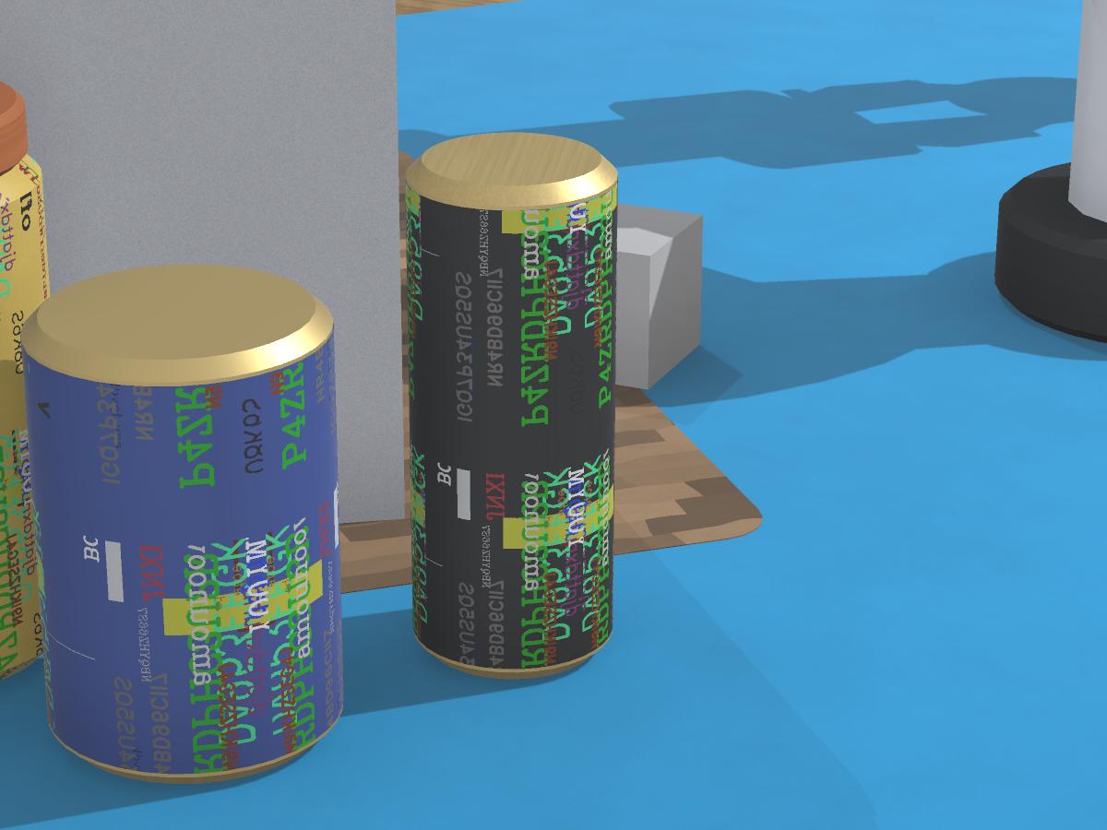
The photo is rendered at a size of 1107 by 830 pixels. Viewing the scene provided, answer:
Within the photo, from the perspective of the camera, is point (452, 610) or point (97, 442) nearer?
point (97, 442)

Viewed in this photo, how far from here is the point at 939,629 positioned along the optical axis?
2.558ft

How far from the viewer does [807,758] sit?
0.713 m

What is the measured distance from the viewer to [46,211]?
791mm

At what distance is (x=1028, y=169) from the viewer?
1.163 metres

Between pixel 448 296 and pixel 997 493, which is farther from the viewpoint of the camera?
pixel 997 493

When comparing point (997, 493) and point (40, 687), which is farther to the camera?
point (997, 493)

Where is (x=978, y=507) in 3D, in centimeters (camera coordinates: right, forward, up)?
(12.5, 85.4, -2.7)

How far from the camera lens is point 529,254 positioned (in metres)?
0.704

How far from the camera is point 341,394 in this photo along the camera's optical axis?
0.827 meters

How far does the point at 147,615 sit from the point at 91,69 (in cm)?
17.4

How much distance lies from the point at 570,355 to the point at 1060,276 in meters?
0.312

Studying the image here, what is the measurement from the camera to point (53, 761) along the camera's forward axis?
2.333 ft

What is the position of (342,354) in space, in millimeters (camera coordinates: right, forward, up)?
(-60, 822, 17)

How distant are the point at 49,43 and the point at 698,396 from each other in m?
0.260

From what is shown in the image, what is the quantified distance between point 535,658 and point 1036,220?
12.80 inches

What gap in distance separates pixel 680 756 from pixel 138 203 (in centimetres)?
21.9

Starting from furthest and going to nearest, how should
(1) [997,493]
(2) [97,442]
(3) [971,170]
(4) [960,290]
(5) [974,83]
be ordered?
(5) [974,83], (3) [971,170], (4) [960,290], (1) [997,493], (2) [97,442]

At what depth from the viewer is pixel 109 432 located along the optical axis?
66.4cm

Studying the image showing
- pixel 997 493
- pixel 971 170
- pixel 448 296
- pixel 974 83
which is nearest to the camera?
pixel 448 296

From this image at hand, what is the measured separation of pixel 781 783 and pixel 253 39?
0.815ft

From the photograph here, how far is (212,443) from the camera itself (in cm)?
66.5

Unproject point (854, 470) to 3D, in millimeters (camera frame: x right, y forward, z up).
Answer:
(91, 879, -17)
